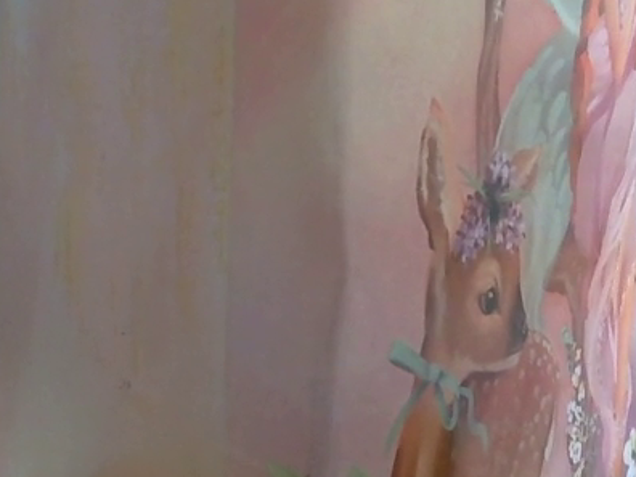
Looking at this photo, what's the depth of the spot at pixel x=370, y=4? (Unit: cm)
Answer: Roughly 6.7 centimeters.
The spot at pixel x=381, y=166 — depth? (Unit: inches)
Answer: Roughly 2.7 inches.
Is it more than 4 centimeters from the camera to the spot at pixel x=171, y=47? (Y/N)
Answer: Y.
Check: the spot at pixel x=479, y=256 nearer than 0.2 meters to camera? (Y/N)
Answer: Y.
